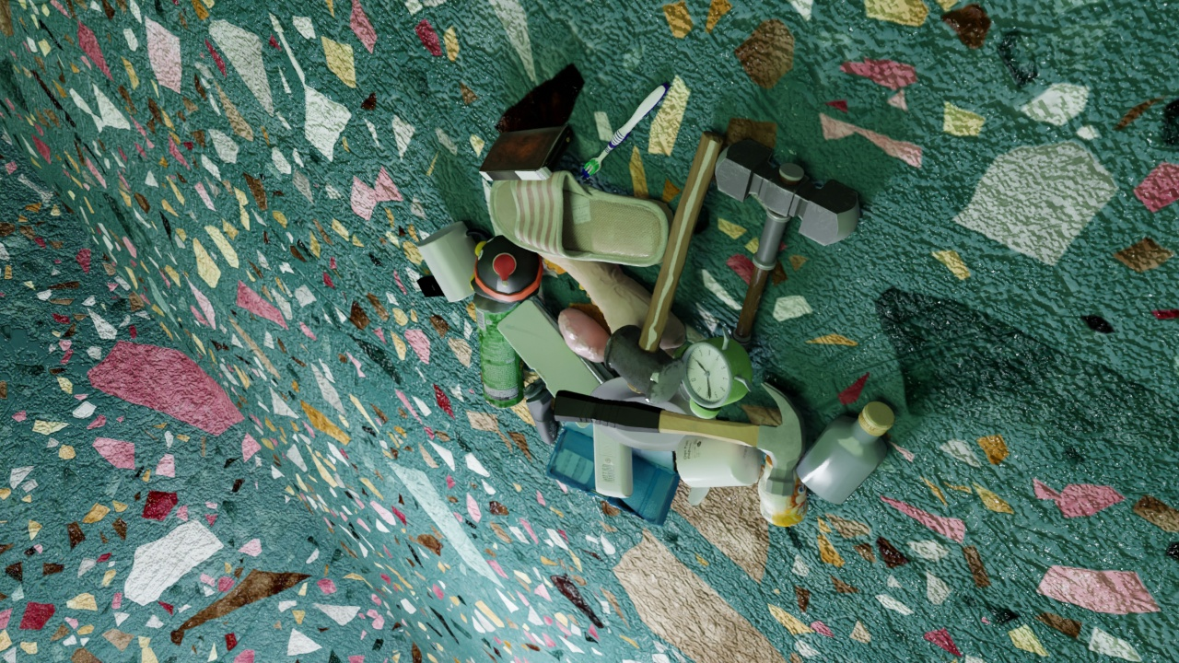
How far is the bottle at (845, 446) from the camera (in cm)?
98.5
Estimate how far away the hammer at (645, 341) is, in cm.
95.7
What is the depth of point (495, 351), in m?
1.306
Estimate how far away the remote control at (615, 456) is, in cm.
127.5
